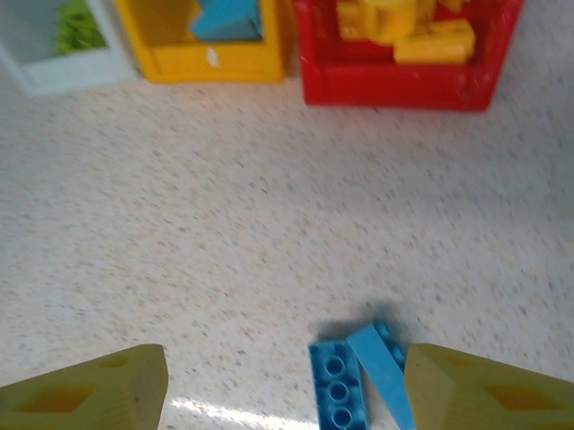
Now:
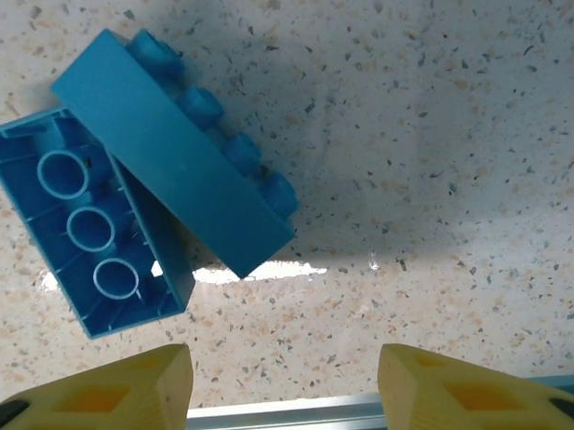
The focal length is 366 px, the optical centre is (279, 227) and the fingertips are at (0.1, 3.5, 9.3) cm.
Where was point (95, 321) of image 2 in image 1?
out of view
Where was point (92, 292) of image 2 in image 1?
[329, 422]
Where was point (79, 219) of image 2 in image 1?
[334, 386]
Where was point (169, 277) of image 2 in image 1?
[367, 423]
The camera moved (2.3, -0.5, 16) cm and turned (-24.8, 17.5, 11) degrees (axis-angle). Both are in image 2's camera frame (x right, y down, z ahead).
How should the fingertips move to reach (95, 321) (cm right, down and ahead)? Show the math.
Same point in image 1: out of view, so can't triangulate
Estimated depth ≈ 10.9 cm
Right of the camera = (x - centre x) · depth / focal length = (95 - 279) · 10.9 / 366 = -5.5 cm
Down from the camera = (y - centre y) · depth / focal length = (321 - 227) · 10.9 / 366 = 2.8 cm
Offset = (right, down, depth) - fingertips = (-5.5, 2.8, 10.9) - (0.1, 3.5, 9.3) = (-5.6, -0.7, 1.6) cm
Between the fingers? no
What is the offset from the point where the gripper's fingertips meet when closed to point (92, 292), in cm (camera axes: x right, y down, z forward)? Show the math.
Same point in image 1: (329, 422)
Lens distortion: small
With the camera's turn undone = (329, 422) rotated by (24.8, -17.5, -11) degrees = (234, 246)
Shift in x = 234 - 92 = 142 px
Pixels from centre = 234 - 279 = -45 px
Depth = (focal length · move right - pixels from centre · move ahead) / shift = (366 · 2.3 - (-45) · 16) / 142 = (841.8 - (-720)) / 142 = 1561.8 / 142 = 11.0 cm
Right of the camera = (x - centre x) · depth / focal length = (92 - 279) · 11.0 / 366 = -5.6 cm
Down from the camera = (y - centre y) · depth / focal length = (292 - 227) · 11.0 / 366 = 2.0 cm
Offset = (right, down, depth) - fingertips = (-5.6, 2.0, 11.0) - (0.1, 3.5, 9.3) = (-5.7, -1.5, 1.7) cm
Between the fingers? no
